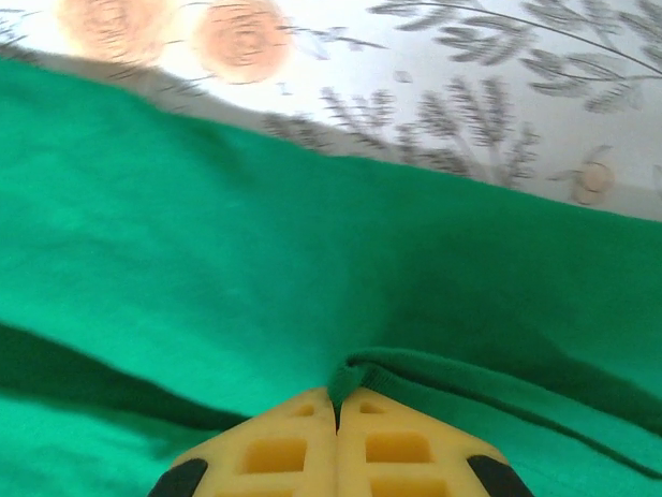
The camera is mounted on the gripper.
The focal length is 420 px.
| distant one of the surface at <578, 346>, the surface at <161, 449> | The surface at <161, 449>. |
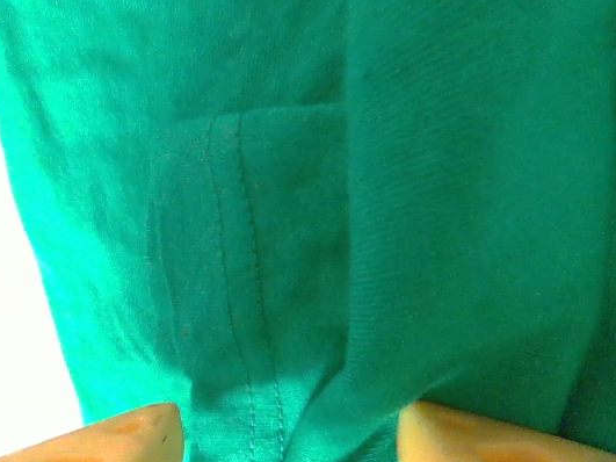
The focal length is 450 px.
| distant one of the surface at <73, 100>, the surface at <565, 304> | The surface at <73, 100>. |
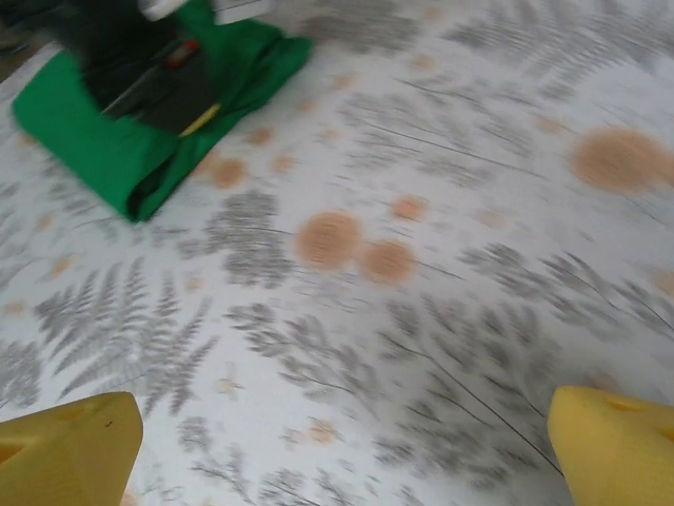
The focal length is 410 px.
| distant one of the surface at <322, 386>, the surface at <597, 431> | The surface at <322, 386>. |
